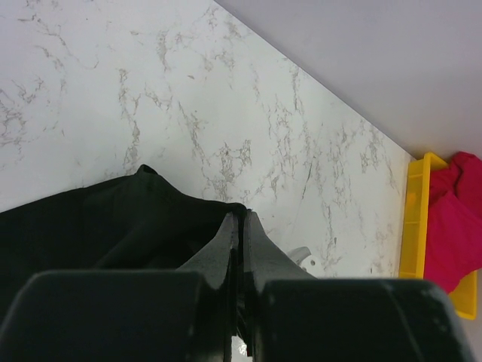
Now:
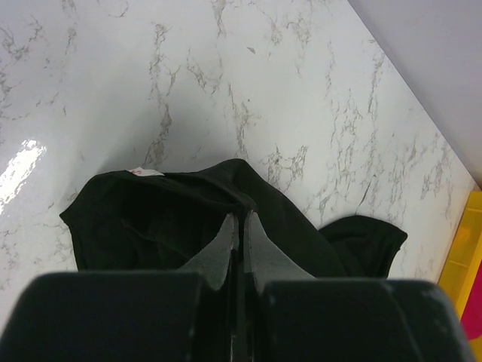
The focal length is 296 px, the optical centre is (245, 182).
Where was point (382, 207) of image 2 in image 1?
[329, 182]
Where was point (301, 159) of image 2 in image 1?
[247, 150]
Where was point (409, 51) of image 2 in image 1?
[314, 60]
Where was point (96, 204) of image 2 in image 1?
[92, 195]
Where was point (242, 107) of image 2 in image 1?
[191, 117]
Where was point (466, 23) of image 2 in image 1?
[339, 33]
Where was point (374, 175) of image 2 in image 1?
[314, 156]
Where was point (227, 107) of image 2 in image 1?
[180, 118]
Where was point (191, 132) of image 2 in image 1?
[156, 138]
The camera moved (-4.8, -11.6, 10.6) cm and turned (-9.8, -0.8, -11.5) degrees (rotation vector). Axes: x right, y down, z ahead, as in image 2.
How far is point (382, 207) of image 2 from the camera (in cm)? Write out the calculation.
Match in image 1: (329, 182)
Lens distortion: small
With the camera's turn undone = (329, 182) rotated by (9.8, 0.8, 11.5) degrees = (338, 149)
Parallax in y = 149 - 207 = -58 px
Pixels from centre = 149 - 182 = -33 px
Depth = (focal length * move down - pixels from centre * move ahead) / parallax = (296 * (-11.6) - (-33) * 10.6) / (-58) = (-3433.6 - (-349.8)) / (-58) = -3083.8 / (-58) = 53.2 cm
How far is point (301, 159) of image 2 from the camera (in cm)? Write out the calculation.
Match in image 1: (247, 150)
Lens distortion: small
With the camera's turn undone = (247, 150) rotated by (9.8, 0.8, 11.5) degrees = (263, 99)
Parallax in y = 99 - 159 = -60 px
Pixels from centre = 99 - 182 = -83 px
Depth = (focal length * move down - pixels from centre * move ahead) / parallax = (296 * (-11.6) - (-83) * 10.6) / (-60) = (-3433.6 - (-879.8)) / (-60) = -2553.8 / (-60) = 42.6 cm
